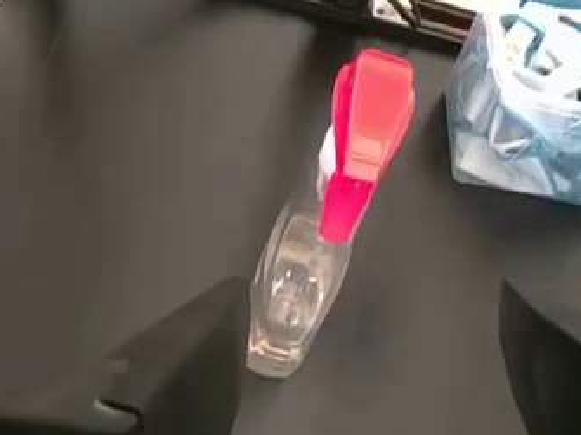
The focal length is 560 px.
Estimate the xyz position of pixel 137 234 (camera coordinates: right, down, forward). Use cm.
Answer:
(-12.6, 1.4, 47.8)

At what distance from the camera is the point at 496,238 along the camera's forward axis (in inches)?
21.45

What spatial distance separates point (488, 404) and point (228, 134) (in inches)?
13.33

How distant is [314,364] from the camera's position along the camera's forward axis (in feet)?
1.46

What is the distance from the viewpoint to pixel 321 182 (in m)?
0.28

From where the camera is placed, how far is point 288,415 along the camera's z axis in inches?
16.59

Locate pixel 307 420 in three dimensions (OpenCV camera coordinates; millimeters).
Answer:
(14, 151, 422)

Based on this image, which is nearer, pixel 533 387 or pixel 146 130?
pixel 533 387

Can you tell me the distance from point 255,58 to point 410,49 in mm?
195

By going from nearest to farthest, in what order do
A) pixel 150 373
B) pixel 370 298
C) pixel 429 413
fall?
pixel 150 373
pixel 429 413
pixel 370 298

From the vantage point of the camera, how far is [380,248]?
1.684 feet

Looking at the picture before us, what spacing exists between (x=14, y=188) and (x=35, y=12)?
0.22m

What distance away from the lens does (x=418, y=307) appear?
0.49 meters

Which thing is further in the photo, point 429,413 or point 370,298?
point 370,298

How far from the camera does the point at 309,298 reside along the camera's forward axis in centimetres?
34.3

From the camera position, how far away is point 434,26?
0.69m

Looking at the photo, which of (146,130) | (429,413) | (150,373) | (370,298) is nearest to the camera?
(150,373)

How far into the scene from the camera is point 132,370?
7.0 cm

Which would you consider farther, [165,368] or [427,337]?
[427,337]

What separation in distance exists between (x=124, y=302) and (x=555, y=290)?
39.0 cm

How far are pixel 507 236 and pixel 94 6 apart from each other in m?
0.50

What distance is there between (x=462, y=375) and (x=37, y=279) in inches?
13.65

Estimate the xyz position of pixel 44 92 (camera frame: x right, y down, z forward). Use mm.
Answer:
(-230, -118, 540)
